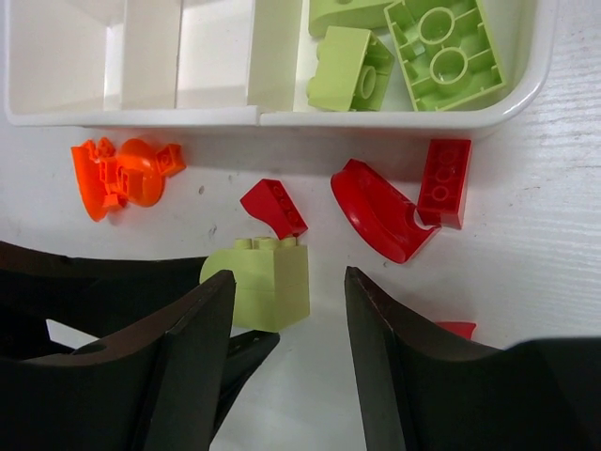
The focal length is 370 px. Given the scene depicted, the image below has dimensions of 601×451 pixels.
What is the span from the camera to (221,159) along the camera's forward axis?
0.222 meters

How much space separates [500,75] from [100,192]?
24.3cm

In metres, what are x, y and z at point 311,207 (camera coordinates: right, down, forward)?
(0.005, -0.011, 0.193)

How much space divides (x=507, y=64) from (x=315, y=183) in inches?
3.80

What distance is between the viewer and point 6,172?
0.367m

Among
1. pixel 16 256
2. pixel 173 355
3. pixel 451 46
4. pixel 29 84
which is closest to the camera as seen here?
pixel 173 355

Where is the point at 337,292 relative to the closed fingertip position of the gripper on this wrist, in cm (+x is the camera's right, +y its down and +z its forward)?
(2.3, 1.3, 3.8)

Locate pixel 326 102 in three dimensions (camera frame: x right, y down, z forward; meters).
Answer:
(0.010, -0.050, 0.148)

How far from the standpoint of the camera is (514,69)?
126 mm

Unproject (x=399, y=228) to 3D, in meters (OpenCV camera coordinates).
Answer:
(0.039, 0.000, 0.151)

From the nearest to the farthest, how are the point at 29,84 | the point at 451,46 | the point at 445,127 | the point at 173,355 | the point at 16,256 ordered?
the point at 173,355 → the point at 445,127 → the point at 451,46 → the point at 16,256 → the point at 29,84

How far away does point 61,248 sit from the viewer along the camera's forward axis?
0.320 meters

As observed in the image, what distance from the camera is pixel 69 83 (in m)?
0.251

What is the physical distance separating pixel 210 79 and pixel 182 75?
24 mm

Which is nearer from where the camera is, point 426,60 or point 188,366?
point 188,366

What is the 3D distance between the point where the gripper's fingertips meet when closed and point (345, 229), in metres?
0.047

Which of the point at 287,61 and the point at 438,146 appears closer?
the point at 438,146

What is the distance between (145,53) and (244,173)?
0.286 ft

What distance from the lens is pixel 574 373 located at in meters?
0.032

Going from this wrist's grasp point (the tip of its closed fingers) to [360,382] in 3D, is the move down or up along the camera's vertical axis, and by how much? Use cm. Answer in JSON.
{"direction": "down", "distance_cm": 2.7}

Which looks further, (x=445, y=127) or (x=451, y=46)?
(x=451, y=46)

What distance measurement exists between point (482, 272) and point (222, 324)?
10.7 centimetres

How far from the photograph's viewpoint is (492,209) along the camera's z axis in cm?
15.0

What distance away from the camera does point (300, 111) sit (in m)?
0.188

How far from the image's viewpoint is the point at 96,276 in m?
0.173

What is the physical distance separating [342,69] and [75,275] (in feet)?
0.482

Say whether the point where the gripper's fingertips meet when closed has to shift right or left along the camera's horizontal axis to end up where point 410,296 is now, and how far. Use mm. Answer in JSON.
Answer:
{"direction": "right", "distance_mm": 55}
